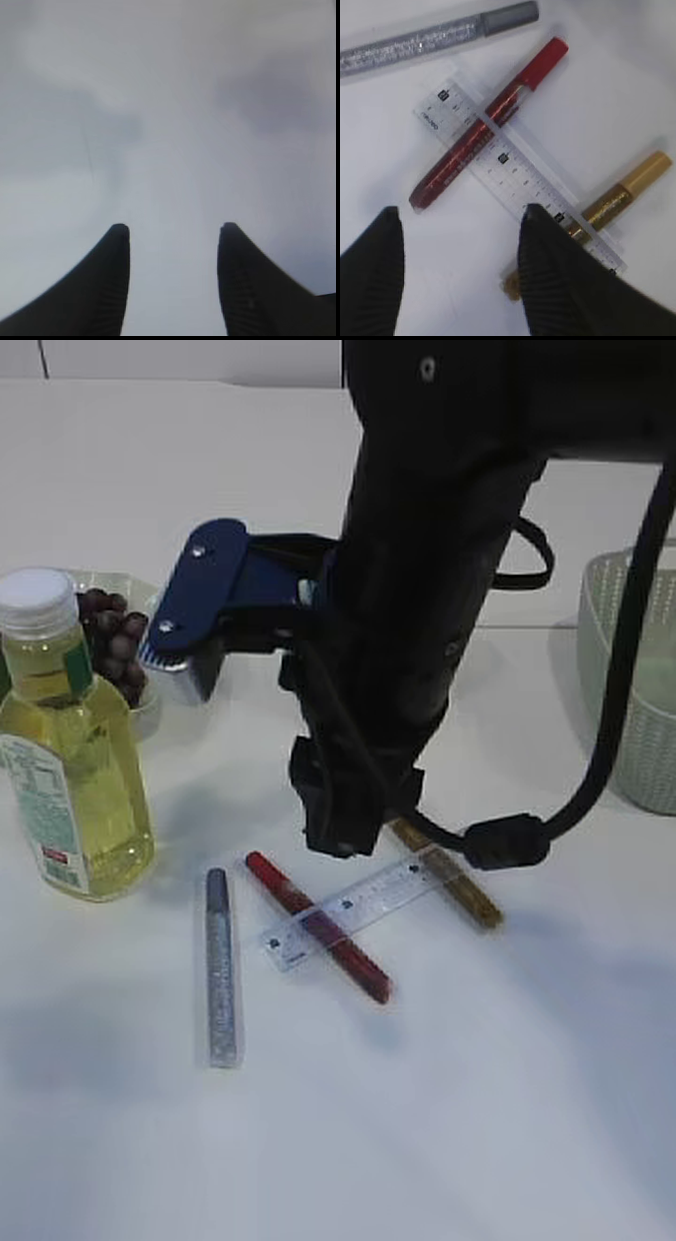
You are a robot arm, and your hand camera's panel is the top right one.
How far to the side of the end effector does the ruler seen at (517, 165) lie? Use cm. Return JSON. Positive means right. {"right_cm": 3.6}
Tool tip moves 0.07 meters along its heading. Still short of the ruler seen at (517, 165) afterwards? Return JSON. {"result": true}
